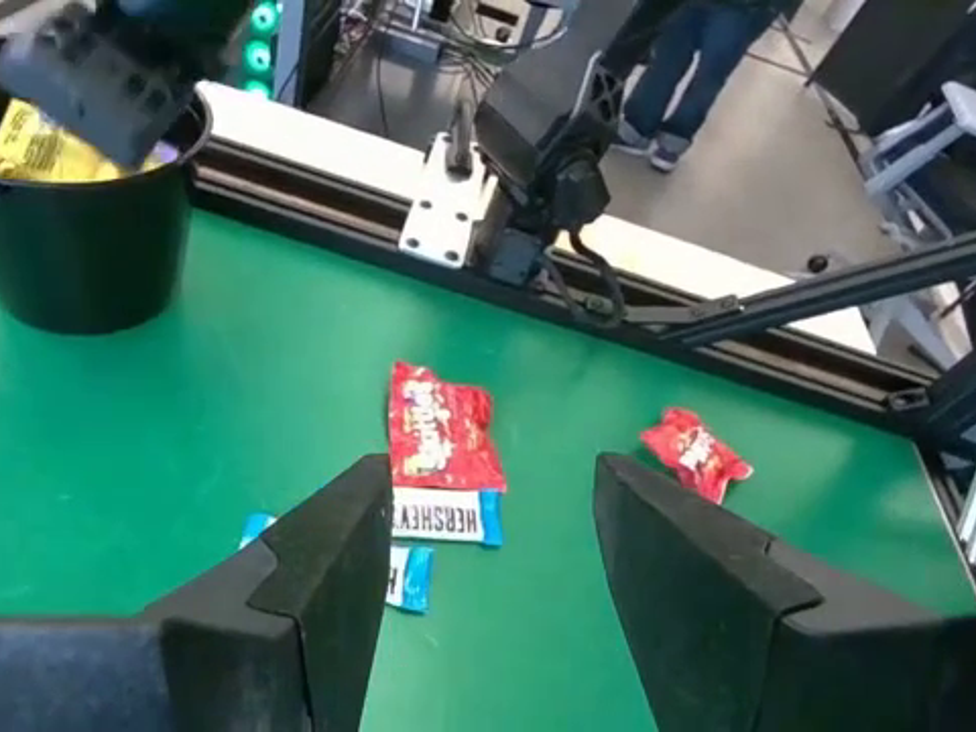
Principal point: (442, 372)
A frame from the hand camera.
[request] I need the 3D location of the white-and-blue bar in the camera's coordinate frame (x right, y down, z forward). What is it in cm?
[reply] (-0.2, 7.9, 35.7)
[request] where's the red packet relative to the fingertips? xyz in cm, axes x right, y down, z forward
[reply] (-1.2, 1.7, 28.1)
